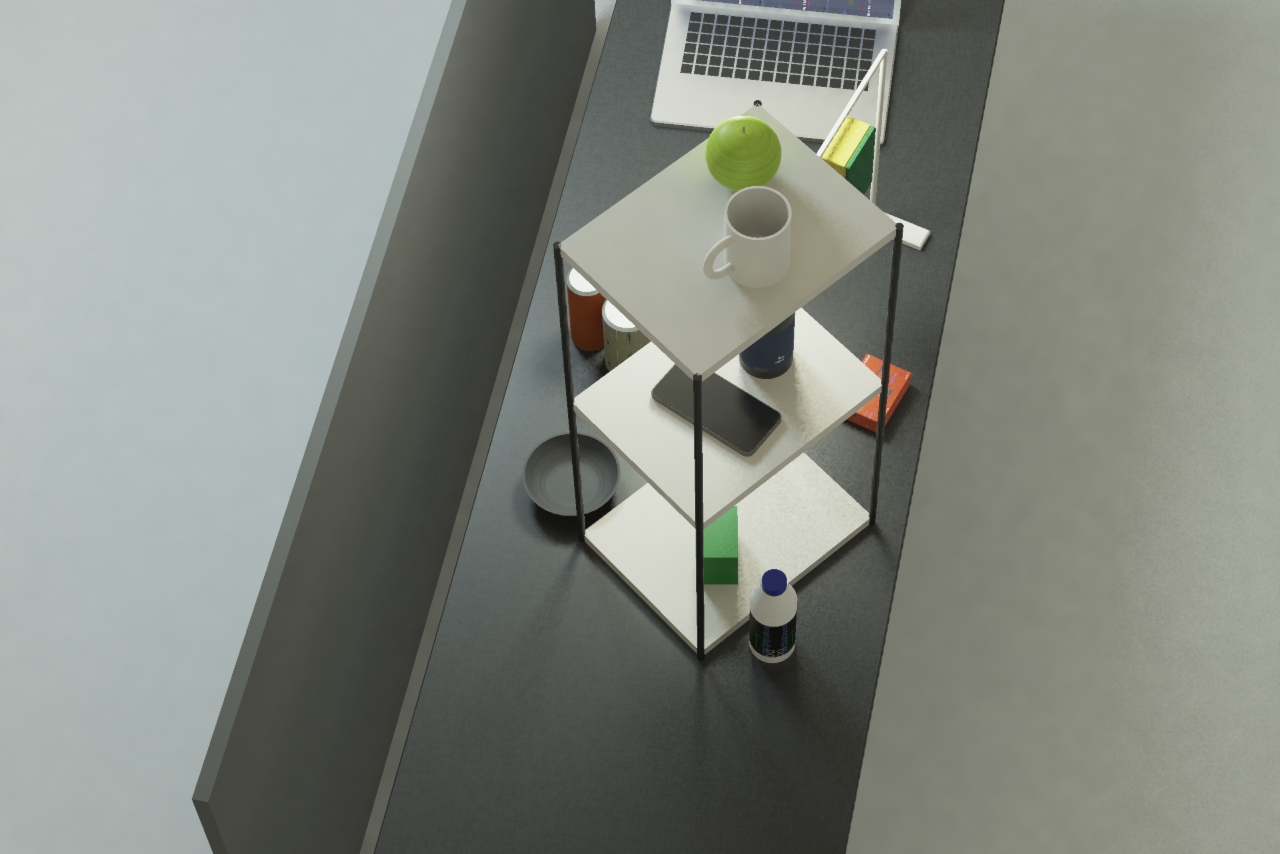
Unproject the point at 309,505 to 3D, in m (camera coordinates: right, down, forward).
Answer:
(-0.407, 0.097, 3.361)

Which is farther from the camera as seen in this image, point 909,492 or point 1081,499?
point 1081,499

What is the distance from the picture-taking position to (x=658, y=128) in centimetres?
378.2

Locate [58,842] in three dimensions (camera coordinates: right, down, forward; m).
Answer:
(-0.855, 0.611, 4.016)

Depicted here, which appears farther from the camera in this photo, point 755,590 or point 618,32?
point 618,32

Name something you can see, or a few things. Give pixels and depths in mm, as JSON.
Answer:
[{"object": "bottle", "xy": [773, 618], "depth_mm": 3242}, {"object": "mug", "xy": [753, 238], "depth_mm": 2797}]

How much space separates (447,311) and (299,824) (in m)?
0.81

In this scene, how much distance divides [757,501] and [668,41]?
76.4 centimetres

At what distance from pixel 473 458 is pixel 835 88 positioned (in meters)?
0.93

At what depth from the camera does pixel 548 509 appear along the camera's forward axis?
11.238ft

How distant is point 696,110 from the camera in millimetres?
3782

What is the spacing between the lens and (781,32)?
3.85m

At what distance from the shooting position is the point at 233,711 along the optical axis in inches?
125.48

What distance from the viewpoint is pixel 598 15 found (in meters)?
4.83

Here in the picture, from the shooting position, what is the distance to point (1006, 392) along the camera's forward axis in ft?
14.41

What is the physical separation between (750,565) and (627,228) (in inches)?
24.88

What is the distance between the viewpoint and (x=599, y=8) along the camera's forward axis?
15.888ft
